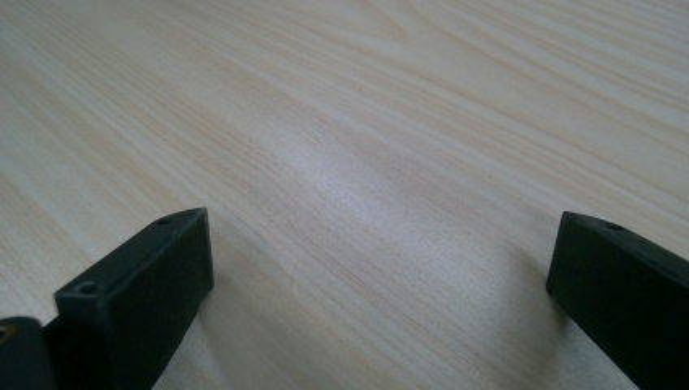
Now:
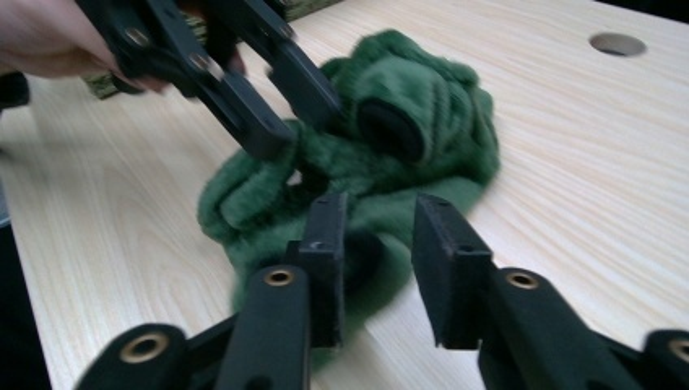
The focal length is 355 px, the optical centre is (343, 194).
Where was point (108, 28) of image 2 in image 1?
moved
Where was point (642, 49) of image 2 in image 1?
out of view
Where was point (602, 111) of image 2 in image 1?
out of view
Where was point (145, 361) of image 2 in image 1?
on the gripper
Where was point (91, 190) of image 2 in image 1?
out of view
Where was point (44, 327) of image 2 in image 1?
out of view
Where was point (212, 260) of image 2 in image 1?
out of view
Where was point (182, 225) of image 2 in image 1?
out of view
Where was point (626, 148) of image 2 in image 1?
out of view
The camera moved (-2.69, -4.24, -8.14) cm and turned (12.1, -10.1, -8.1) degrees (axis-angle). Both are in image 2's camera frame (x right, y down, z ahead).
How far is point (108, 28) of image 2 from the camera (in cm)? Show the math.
In image 1: it moved, so can't triangulate
Depth ≈ 13.6 cm
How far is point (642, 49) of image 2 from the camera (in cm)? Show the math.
In image 1: out of view, so can't triangulate
Depth ≈ 34.3 cm
